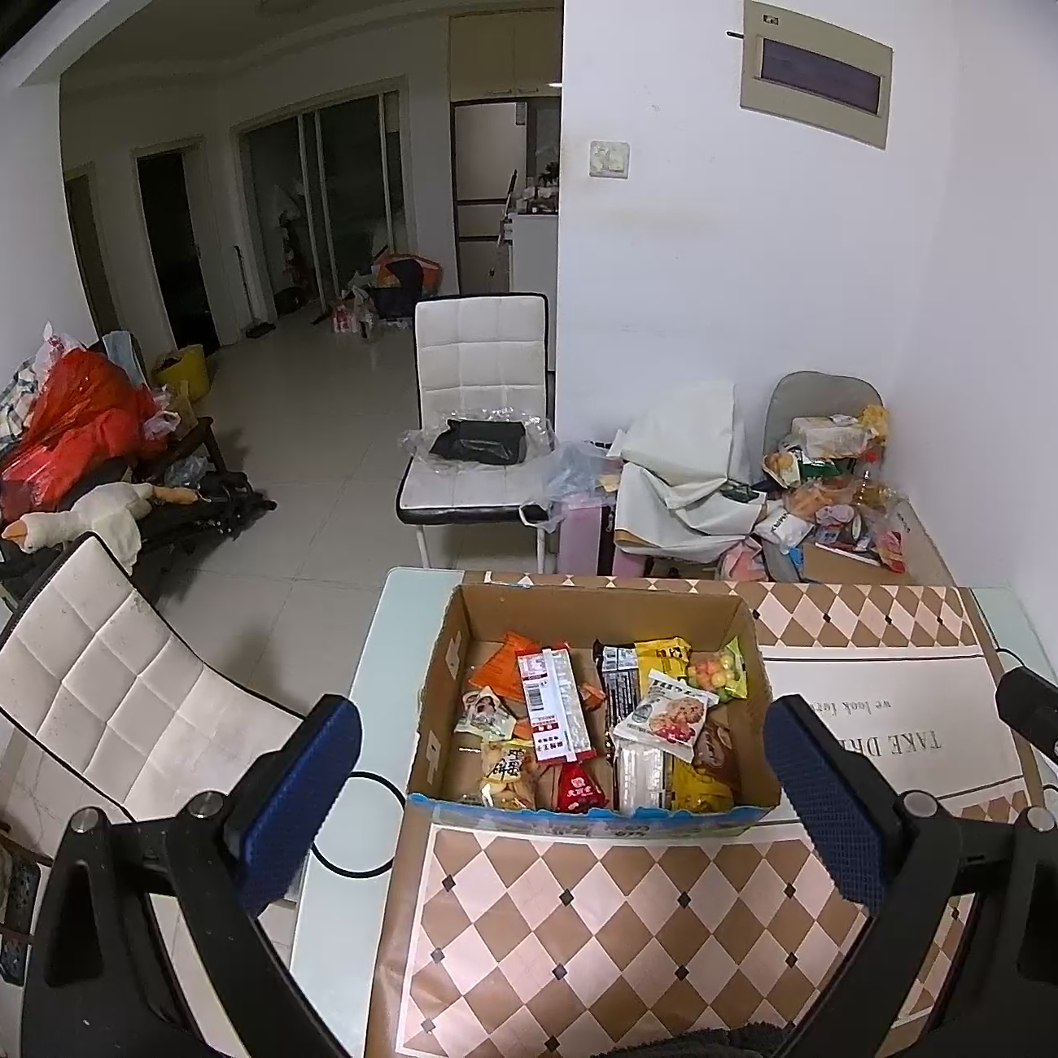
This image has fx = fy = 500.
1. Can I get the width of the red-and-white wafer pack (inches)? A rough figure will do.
2in
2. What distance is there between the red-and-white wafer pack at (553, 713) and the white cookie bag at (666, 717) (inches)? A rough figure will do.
5in
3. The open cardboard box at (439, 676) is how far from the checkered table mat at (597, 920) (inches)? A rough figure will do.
12in
